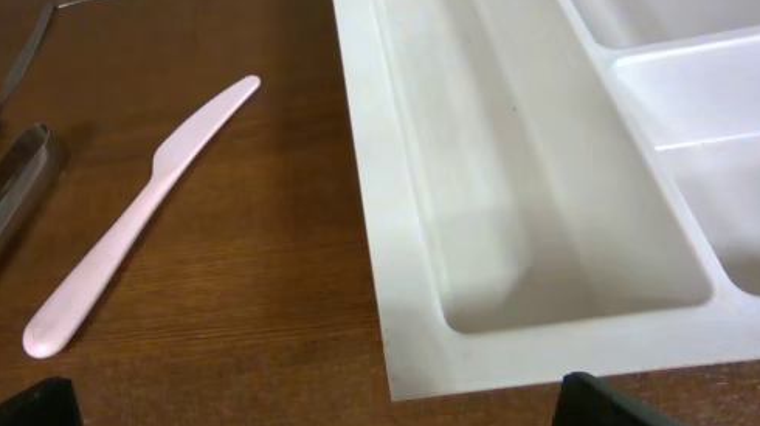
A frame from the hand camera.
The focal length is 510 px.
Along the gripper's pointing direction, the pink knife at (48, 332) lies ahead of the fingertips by 4 inches.
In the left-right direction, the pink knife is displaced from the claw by 5 inches to the left.
